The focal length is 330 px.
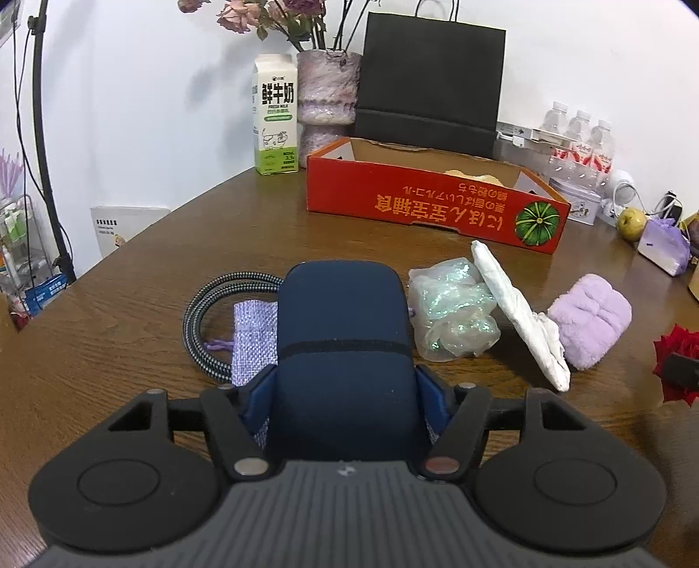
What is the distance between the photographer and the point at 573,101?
49.0 cm

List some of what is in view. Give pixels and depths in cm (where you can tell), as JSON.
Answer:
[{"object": "dark blue case", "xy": [344, 331], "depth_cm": 14.6}, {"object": "red cardboard box", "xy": [432, 205], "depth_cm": 35.8}, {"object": "small lilac pouch", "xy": [253, 341]}, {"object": "wooden table", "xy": [144, 279], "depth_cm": 25.6}, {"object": "crinkled clear bag", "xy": [450, 315]}, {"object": "coiled braided cable", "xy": [205, 323]}]

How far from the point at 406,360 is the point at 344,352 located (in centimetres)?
2.8

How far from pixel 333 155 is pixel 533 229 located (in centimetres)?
29.1

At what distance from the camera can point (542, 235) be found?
1.120 ft

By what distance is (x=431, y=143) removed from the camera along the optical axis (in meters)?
0.52

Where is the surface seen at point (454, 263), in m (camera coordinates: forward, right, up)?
(0.193, 0.065, 0.017)

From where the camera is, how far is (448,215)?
14.17 inches

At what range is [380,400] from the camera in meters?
0.12

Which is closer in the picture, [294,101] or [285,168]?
[294,101]

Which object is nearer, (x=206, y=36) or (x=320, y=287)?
(x=320, y=287)

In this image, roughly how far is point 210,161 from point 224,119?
0.386 ft

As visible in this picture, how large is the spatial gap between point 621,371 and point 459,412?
0.21m

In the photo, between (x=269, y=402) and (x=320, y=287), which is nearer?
(x=269, y=402)

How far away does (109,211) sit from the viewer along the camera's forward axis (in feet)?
2.85

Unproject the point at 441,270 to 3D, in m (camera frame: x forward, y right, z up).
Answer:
(0.191, 0.056, 0.012)

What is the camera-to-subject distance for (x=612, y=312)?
184 mm

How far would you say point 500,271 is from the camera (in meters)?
0.17
